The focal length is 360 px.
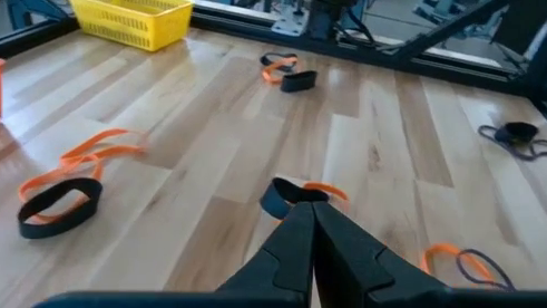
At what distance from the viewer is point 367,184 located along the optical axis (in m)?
0.341

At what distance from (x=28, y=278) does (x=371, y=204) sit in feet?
0.850

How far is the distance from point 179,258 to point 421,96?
428mm

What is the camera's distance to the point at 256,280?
6.0cm

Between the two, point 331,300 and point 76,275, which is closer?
point 331,300

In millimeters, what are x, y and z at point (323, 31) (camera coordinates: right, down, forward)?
(85, -205, 605)

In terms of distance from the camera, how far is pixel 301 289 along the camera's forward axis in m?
0.057

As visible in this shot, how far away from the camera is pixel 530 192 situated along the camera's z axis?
36.6 cm

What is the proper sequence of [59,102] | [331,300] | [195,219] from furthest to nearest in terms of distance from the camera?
1. [59,102]
2. [195,219]
3. [331,300]

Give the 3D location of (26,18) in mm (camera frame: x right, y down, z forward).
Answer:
(-368, -202, 543)

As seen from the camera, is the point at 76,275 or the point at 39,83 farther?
the point at 39,83

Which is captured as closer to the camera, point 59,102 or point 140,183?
point 140,183

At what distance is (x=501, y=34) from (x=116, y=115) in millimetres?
3913

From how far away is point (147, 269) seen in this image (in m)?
0.239

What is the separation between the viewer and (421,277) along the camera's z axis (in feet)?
0.202

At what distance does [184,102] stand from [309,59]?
0.251 metres

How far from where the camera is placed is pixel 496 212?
0.332 metres

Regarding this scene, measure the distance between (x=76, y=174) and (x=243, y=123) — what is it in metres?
0.172

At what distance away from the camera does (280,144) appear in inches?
14.87

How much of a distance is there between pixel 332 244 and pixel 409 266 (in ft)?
0.057

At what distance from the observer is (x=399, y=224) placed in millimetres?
302

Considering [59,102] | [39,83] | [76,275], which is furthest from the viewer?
[39,83]

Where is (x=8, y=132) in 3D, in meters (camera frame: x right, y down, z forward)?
(-0.244, -0.020, 0.336)
